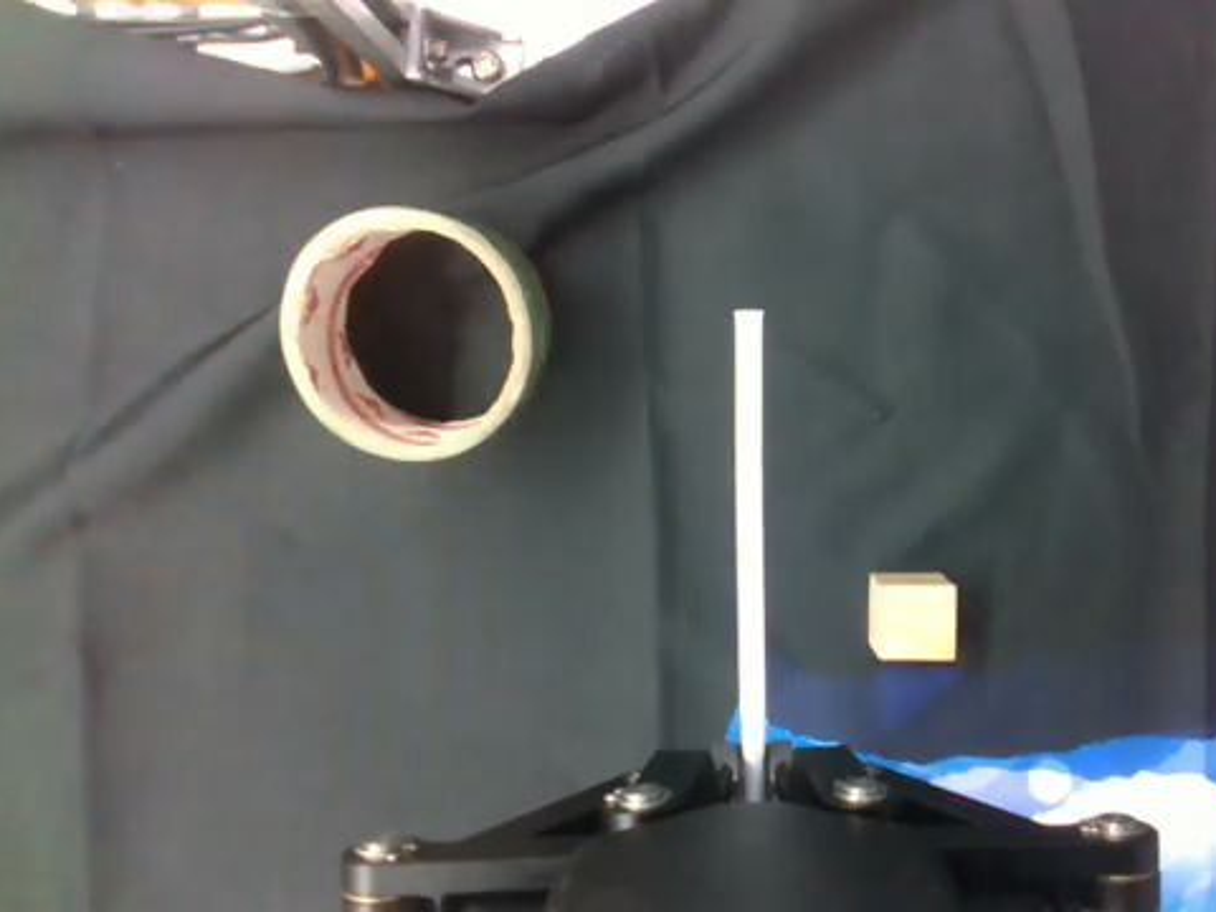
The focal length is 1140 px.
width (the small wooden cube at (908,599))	3 centimetres
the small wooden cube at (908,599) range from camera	44 centimetres
